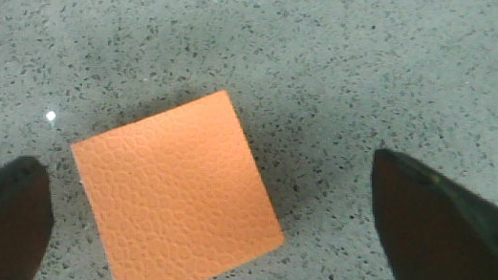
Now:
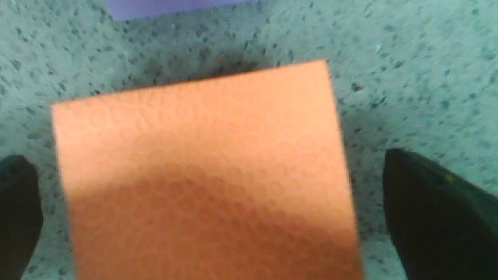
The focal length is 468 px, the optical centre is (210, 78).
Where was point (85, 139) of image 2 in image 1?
moved
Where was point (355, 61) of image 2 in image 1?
out of view
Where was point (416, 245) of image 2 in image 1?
on the gripper
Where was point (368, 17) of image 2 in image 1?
out of view
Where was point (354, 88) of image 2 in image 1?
out of view
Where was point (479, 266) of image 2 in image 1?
on the gripper
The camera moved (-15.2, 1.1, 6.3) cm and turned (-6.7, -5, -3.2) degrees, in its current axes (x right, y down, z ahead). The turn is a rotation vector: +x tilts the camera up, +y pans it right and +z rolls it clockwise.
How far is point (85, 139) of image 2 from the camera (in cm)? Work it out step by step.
Match in image 1: it moved, so can't triangulate
Estimated depth ≈ 10.1 cm
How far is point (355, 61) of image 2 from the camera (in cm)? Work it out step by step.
Match in image 1: out of view, so can't triangulate
Estimated depth ≈ 16.6 cm
